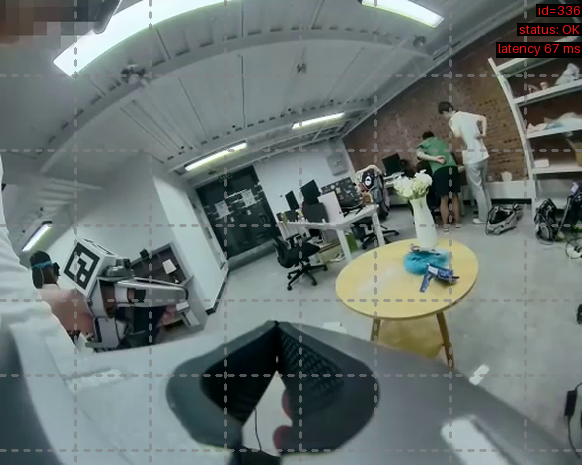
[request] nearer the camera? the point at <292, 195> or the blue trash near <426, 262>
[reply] The blue trash near <426, 262> is closer to the camera.
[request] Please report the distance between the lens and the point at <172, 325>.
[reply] Looks like 2.23 meters.
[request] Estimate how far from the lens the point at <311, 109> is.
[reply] It's about 3.28 meters away.
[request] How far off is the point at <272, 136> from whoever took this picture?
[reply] Maybe 3.89 meters.
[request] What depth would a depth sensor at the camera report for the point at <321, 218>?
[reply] 2.07 meters or so.
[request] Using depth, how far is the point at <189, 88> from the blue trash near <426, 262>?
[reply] Best guess: 2.62 meters.
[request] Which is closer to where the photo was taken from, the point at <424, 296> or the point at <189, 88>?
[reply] The point at <424, 296> sits closer.
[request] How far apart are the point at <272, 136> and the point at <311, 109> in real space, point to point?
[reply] Somewhere around 1.12 meters.
